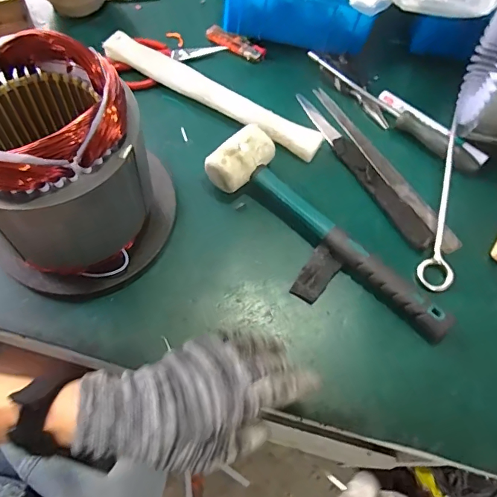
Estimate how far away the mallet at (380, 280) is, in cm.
43.7
